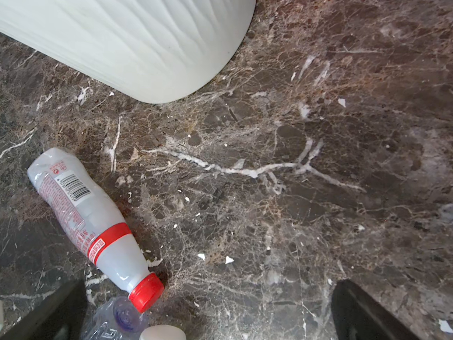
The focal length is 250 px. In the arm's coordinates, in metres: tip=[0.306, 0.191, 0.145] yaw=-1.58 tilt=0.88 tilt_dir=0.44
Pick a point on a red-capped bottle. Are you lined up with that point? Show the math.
Red-capped bottle: at (85, 218)
Going straight down, the gripper lands at: (282, 261)
Offset right in the image ≈ -0.179 m
Offset up in the image ≈ 0.032 m
Image right, in the arm's axes = (cos(yaw), sin(yaw)) = (cos(-1.58), sin(-1.58)) = (-0.009, -1.000)
Image up, in the arm's axes = (-sin(yaw), cos(yaw)) = (1.000, -0.009)
Move = offset right × image right + offset up × image up = -0.179 × (-0.009, -1.000) + 0.032 × (1.000, -0.009) = (0.034, 0.179) m
Target = tip + move = (0.306, 0.191) + (0.034, 0.179) = (0.340, 0.370) m
Length of the move = √(0.034² + 0.179²) = 0.182 m
Lined up (within 0.02 m)? 0.182 ≥ 0.02, so no
